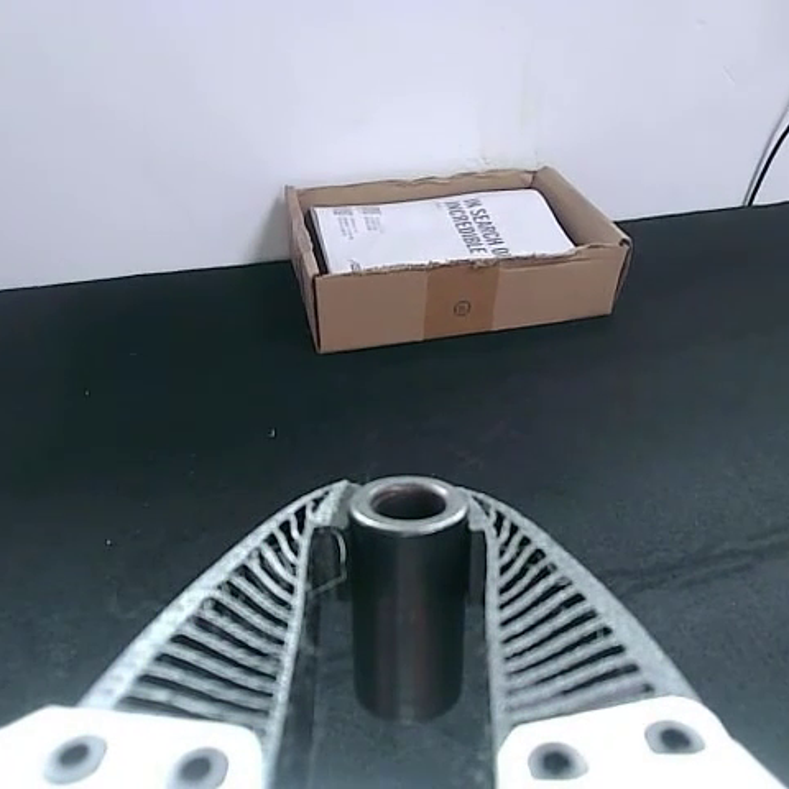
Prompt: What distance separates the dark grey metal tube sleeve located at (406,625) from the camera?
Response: 5in

